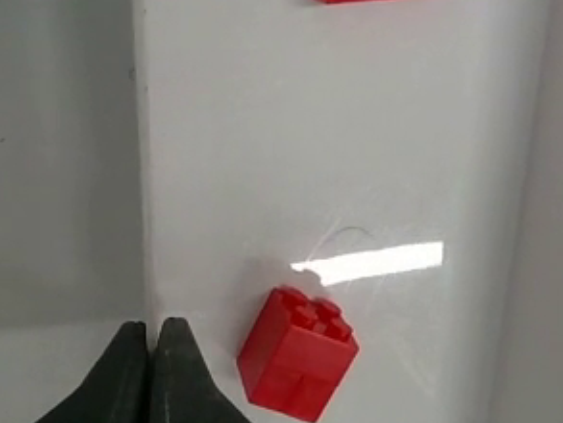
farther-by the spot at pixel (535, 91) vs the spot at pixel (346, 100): 2.4 cm
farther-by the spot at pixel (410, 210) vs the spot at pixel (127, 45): 4.2 cm
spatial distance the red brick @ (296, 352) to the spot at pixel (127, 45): 6.7 cm
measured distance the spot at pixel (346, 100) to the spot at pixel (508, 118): 4.3 cm
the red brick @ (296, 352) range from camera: 15.1 cm
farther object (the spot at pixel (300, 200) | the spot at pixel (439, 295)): The spot at pixel (439, 295)
